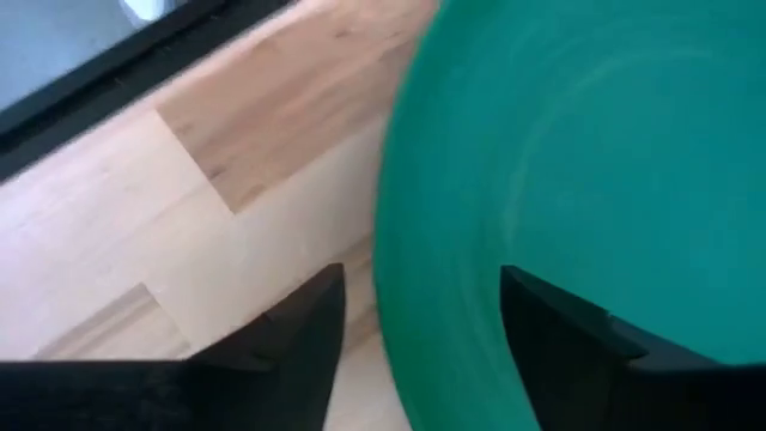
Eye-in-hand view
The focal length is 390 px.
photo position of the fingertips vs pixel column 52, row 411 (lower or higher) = higher
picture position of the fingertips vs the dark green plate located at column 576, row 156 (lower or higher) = lower
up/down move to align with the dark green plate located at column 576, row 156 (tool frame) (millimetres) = 28 up
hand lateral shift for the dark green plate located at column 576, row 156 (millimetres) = 58 right
